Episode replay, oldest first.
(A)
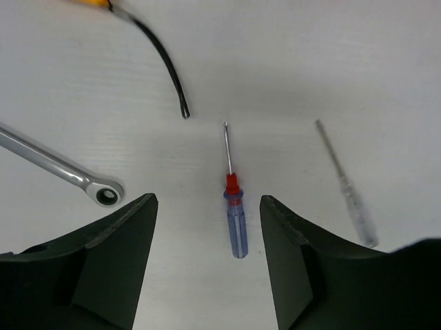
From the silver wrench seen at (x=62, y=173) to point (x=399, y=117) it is 10.7 inches.
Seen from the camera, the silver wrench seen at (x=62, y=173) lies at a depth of 8.3 inches.
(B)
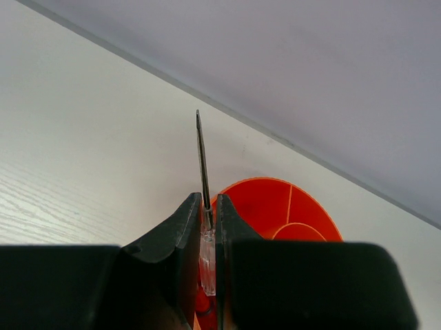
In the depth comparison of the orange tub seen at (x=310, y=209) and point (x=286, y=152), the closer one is the orange tub seen at (x=310, y=209).
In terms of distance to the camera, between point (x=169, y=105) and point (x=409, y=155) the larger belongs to point (x=409, y=155).
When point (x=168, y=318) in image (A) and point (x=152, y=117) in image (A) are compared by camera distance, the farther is point (x=168, y=318) in image (A).
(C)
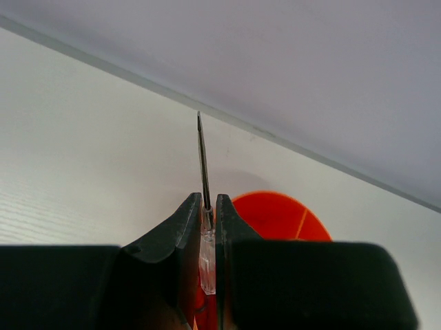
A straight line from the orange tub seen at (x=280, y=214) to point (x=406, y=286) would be 9.0 inches long.
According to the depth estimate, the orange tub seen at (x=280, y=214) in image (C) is 10.0 inches from the camera.
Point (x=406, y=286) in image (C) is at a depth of 1.2 inches.
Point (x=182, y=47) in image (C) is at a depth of 11.3 inches.
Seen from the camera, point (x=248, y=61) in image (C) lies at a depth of 11.5 inches.
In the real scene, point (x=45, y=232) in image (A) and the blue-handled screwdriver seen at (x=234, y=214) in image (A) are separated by 6.6 inches, point to point.
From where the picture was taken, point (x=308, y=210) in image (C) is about 9.5 inches away.
